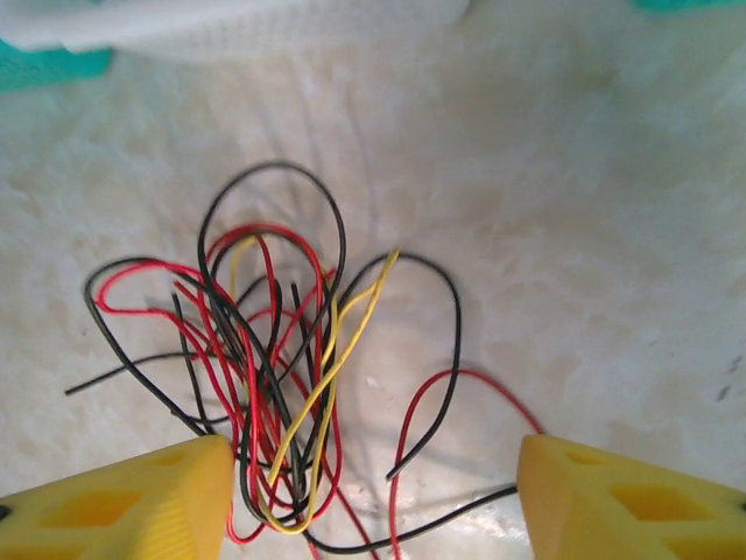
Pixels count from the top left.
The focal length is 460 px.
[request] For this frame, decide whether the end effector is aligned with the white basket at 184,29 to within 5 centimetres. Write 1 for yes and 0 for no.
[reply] 0
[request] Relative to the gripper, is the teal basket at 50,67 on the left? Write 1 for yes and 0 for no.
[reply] 1
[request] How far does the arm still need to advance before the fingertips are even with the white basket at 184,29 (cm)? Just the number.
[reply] 14.7
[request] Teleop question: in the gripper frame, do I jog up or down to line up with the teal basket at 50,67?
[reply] up
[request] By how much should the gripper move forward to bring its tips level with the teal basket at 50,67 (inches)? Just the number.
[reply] 11.0
